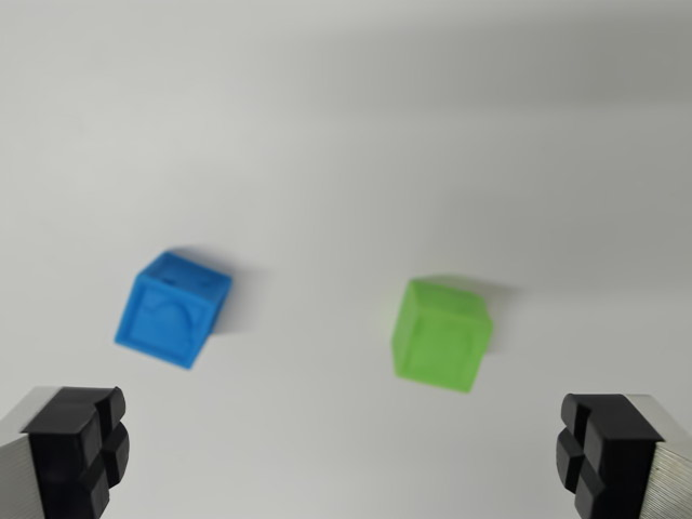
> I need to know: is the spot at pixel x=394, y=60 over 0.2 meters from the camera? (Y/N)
Y
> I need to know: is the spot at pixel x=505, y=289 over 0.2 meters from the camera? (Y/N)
Y
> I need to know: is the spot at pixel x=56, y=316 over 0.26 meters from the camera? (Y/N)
Y
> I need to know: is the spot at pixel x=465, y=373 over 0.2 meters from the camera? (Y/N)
Y
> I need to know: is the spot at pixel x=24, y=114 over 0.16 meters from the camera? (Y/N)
Y
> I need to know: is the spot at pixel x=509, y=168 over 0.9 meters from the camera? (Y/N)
N
